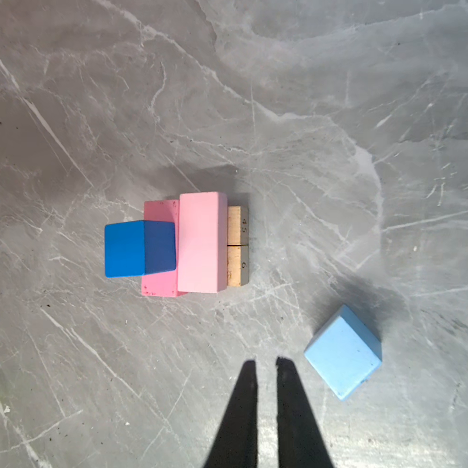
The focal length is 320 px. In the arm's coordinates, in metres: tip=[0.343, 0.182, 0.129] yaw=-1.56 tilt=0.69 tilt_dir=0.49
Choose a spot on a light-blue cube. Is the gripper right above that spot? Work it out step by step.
Light-blue cube: pixel (344, 350)
Where the gripper would land: (329, 304)
Gap right in the picture ≈ 0.013 m
Gap up in the picture ≈ -0.017 m
Picture right, in the arm's axes = (cos(yaw), sin(yaw)) = (cos(-1.56), sin(-1.56)) = (0.011, -1.000)
Picture up, in the arm's axes = (-sin(yaw), cos(yaw)) = (1.000, 0.011)
Move = gap right × picture right + gap up × picture up = 0.013 × (0.011, -1.000) + (-0.017) × (1.000, 0.011) = (-0.017, -0.013) m
New position = tip + move = (0.343, 0.182) + (-0.017, -0.013) = (0.326, 0.169) m
Length of the move = √((-0.017)² + (-0.013)²) = 0.021 m
Lined up (within 0.02 m)? 0.021 ≥ 0.02, so no
